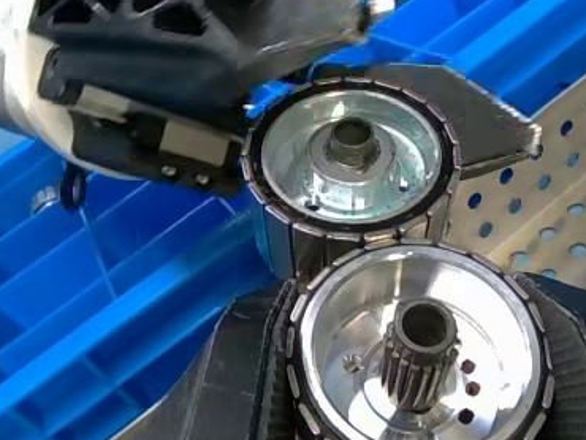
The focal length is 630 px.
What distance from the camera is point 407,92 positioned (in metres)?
0.13

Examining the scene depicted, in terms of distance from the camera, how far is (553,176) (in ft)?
0.73

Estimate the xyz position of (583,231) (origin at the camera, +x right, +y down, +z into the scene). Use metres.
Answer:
(0.101, 0.004, 0.210)

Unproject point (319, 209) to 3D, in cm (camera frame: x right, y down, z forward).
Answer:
(0.5, -0.2, 11.4)

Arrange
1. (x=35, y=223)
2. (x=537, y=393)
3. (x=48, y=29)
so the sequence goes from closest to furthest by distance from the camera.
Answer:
(x=537, y=393)
(x=48, y=29)
(x=35, y=223)

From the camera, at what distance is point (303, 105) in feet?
0.42

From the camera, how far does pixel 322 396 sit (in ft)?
0.26

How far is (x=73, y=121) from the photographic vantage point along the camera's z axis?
15.0 cm

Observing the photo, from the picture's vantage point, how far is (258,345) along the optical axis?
3.10 inches

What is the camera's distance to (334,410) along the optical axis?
78 millimetres

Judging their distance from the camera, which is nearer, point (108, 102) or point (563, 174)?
point (108, 102)

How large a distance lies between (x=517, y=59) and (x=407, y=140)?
130mm

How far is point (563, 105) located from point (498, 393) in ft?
0.52

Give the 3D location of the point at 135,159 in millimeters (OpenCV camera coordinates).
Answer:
(-36, -14, 145)

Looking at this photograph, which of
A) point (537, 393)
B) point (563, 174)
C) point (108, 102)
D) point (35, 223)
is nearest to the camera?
point (537, 393)

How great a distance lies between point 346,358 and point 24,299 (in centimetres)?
25.1

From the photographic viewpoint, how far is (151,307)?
0.20 meters

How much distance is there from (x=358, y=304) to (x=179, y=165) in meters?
0.07

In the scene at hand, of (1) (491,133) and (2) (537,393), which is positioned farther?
(1) (491,133)

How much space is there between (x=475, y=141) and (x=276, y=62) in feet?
0.18

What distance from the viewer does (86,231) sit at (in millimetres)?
299

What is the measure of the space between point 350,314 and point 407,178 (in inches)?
1.38

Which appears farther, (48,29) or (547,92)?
(547,92)
